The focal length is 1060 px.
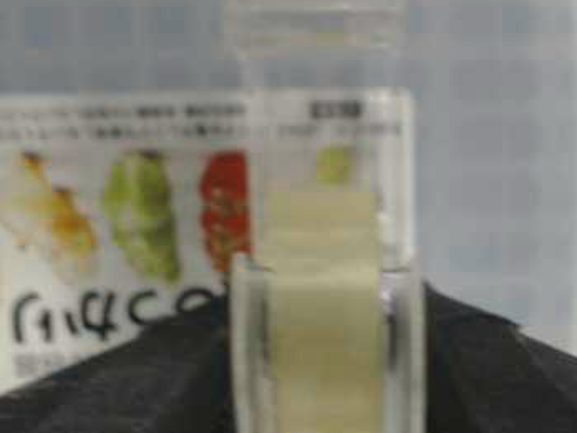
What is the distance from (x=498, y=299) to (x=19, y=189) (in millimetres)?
88

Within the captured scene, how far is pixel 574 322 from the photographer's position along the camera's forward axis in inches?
7.60

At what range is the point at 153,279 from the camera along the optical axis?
0.616ft

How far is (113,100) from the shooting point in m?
0.185

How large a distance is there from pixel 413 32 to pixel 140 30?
0.157 feet

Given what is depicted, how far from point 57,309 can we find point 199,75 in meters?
0.048

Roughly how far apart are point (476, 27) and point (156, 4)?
5.6 cm

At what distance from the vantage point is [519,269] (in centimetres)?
19.3

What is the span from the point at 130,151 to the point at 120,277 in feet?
0.073

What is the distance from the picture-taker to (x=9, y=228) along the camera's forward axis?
18.7cm

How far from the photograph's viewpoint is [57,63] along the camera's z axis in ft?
0.606

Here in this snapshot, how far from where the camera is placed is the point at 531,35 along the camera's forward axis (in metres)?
0.186

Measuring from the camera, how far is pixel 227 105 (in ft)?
0.607

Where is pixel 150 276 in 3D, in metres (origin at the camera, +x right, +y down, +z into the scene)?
(-0.024, 0.011, 0.188)

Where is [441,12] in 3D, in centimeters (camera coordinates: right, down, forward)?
(2.7, -3.6, 18.7)

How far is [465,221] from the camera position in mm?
193

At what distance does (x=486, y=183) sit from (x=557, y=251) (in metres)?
0.018

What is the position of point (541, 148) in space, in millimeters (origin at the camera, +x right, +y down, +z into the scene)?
(46, -12, 189)
